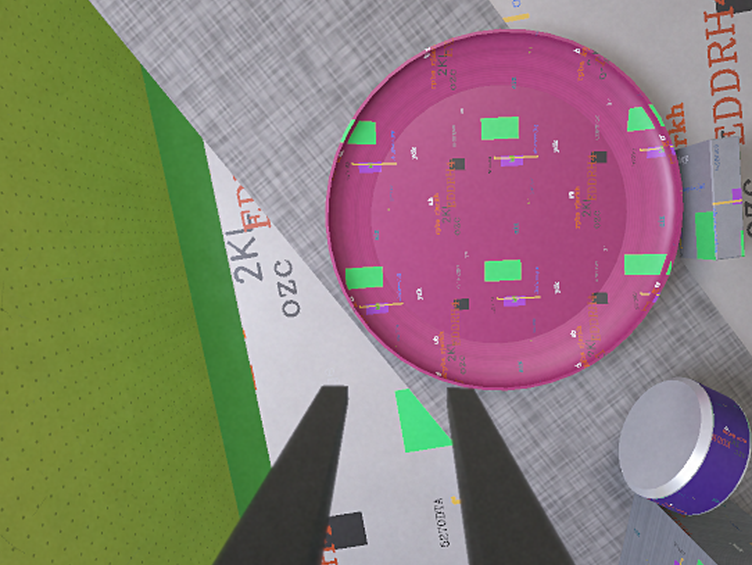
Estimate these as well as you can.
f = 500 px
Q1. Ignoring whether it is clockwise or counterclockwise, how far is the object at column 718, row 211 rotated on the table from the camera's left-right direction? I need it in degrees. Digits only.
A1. 83

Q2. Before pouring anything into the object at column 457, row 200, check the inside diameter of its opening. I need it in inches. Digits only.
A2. 9.6

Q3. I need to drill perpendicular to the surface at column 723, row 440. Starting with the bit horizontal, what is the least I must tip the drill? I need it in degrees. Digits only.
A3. 65

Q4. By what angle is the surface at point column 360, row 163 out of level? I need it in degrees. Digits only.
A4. 21

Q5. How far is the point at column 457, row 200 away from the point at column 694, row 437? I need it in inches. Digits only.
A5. 8.4

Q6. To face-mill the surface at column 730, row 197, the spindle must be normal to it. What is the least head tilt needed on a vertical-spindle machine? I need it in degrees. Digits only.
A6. 0

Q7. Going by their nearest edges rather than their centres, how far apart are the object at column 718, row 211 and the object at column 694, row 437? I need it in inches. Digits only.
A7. 3.2

